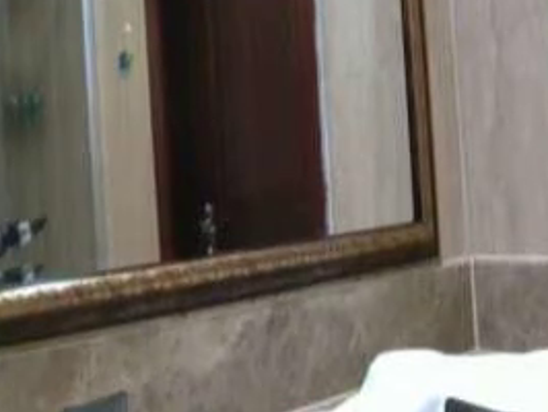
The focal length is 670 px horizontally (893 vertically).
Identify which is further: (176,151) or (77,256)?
(77,256)

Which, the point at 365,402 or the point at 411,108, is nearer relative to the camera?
the point at 365,402

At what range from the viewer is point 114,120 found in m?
2.179

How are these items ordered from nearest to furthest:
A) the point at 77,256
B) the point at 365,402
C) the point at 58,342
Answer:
the point at 58,342, the point at 365,402, the point at 77,256

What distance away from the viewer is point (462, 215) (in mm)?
1135

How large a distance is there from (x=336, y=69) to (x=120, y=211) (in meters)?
1.039

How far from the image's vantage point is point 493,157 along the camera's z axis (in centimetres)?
109.4

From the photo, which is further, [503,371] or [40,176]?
[40,176]

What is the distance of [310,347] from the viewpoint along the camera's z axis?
0.924 meters

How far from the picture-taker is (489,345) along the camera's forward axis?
3.550 feet

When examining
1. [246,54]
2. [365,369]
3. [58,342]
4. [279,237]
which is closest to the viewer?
[58,342]

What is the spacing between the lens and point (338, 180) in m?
1.357

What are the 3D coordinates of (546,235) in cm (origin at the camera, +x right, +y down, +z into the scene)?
(40.7, 3.3, 102.2)

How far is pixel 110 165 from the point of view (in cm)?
220.3

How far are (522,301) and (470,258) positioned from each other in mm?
103

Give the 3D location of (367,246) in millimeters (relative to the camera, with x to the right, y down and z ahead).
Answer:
(134, 43, 977)

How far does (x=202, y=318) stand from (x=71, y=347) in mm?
167

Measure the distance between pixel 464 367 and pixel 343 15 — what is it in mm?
647

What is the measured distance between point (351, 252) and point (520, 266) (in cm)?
28.1

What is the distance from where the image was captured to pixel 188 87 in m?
1.947

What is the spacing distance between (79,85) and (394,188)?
4.666ft

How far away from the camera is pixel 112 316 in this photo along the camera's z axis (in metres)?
0.769

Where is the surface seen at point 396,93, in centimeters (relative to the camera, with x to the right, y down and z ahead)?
(22.2, -15.4, 123.3)
